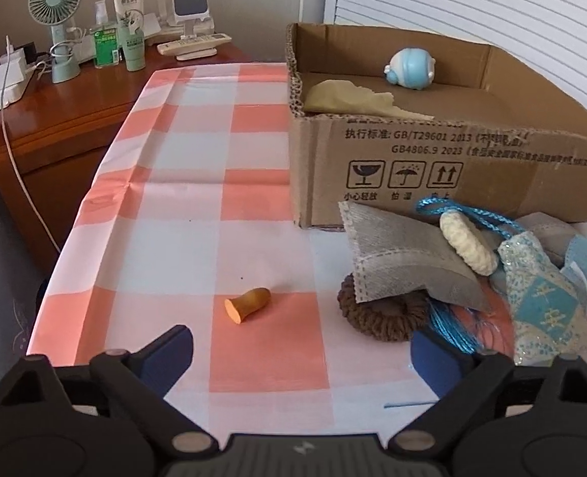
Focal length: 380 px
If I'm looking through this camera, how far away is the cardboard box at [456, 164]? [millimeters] 196 millimeters
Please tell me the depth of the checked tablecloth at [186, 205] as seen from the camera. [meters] 0.240 meters
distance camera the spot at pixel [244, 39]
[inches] 34.9 inches
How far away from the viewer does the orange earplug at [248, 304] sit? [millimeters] 182 millimeters
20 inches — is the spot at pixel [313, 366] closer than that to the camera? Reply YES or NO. YES
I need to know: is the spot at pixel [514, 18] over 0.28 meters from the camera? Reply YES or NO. YES
